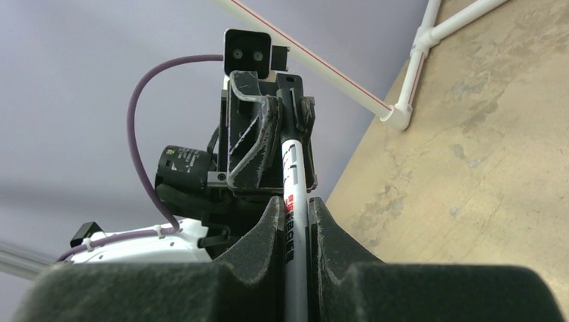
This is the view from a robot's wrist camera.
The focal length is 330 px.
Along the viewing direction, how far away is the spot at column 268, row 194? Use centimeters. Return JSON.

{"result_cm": 23.5}

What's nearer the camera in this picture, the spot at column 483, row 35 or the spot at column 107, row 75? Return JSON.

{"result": "spot at column 483, row 35"}

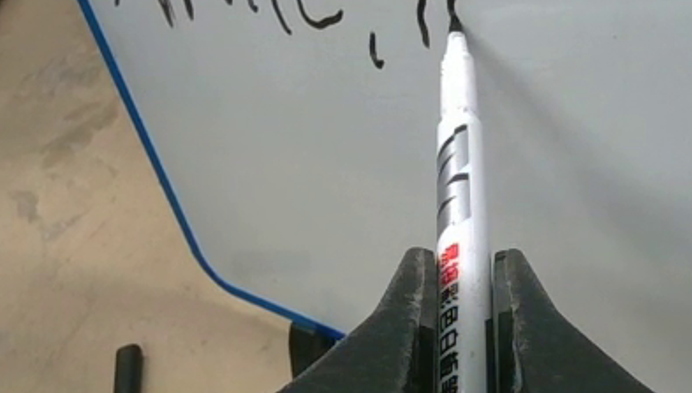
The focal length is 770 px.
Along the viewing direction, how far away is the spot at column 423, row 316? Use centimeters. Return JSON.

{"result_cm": 11.5}

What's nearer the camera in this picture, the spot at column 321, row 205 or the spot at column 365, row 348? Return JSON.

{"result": "spot at column 365, row 348"}

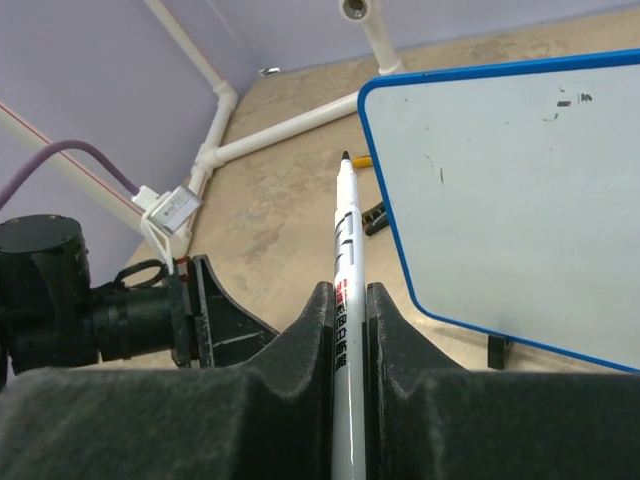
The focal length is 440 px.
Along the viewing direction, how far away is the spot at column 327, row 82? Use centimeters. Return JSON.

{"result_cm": 76.0}

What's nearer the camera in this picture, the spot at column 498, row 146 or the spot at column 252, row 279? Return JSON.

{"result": "spot at column 498, row 146"}

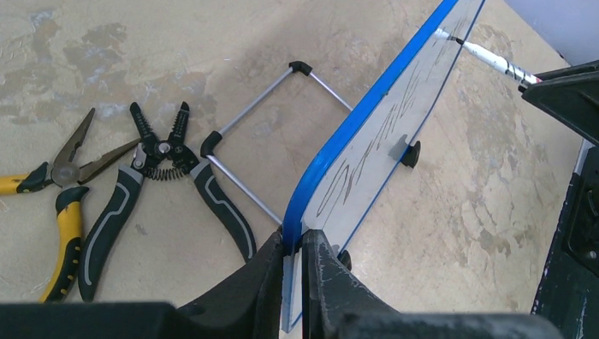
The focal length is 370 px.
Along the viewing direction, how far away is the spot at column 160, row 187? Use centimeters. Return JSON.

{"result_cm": 31.1}

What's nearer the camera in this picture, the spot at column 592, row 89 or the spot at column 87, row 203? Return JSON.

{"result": "spot at column 592, row 89"}

